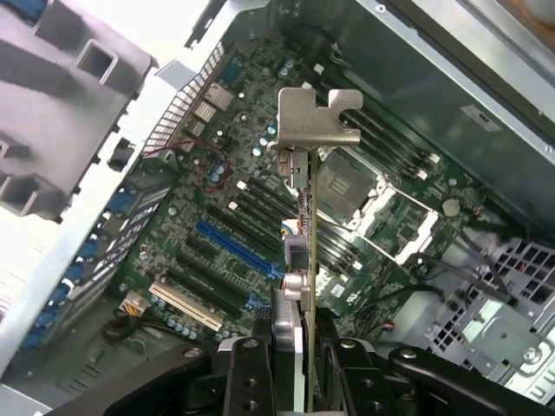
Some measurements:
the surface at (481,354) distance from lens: 13.2 inches.
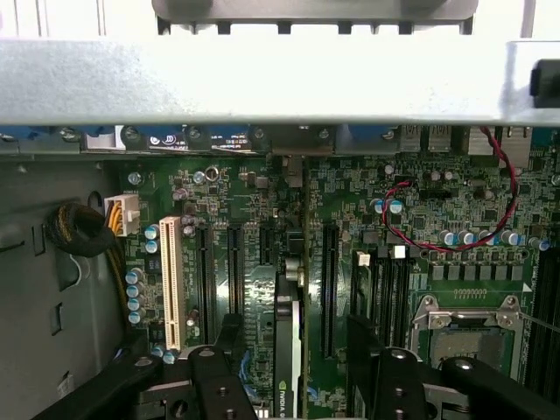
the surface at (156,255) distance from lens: 8.8 inches.
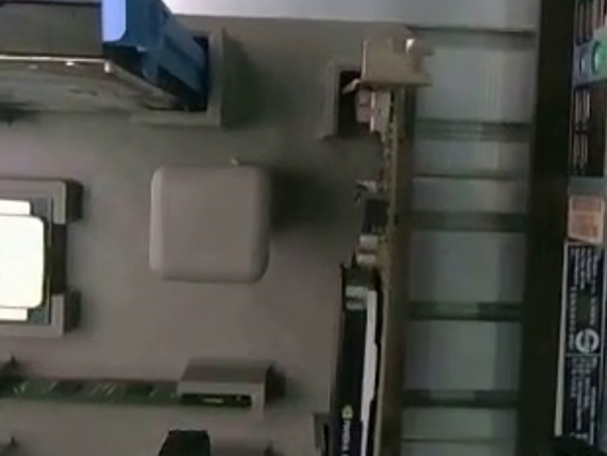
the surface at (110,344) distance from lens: 13.3 inches.
